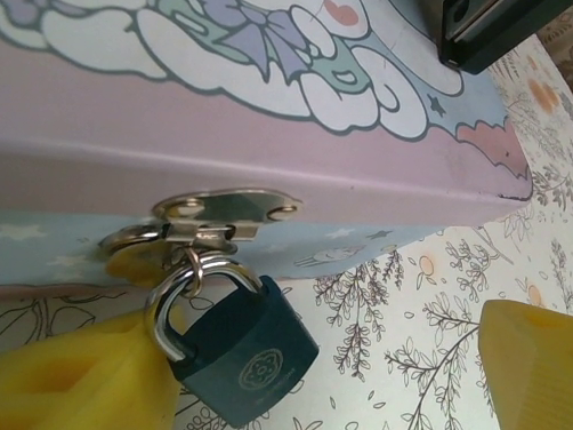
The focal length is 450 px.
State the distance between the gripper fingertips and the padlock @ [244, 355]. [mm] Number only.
21
